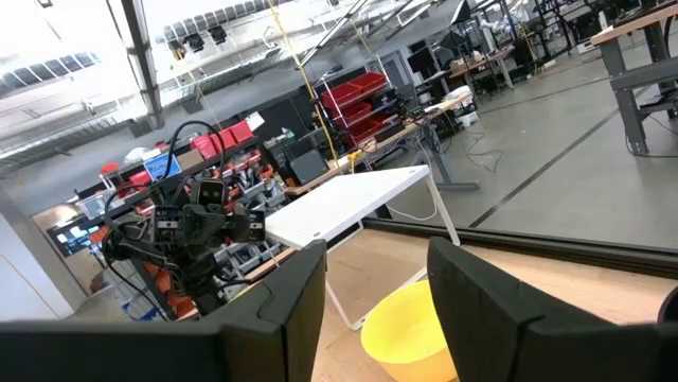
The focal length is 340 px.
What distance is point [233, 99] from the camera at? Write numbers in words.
Four hundred thirty-nine centimetres.

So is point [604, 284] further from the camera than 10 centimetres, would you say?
Yes.

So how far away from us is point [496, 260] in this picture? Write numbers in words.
Forty-four centimetres.

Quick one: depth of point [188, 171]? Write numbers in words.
Two hundred twenty-five centimetres.

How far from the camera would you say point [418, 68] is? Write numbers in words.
Four hundred fifty-five centimetres.

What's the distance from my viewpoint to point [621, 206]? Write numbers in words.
One hundred eighty-eight centimetres.

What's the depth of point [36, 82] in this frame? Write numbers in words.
Three hundred twenty-one centimetres.

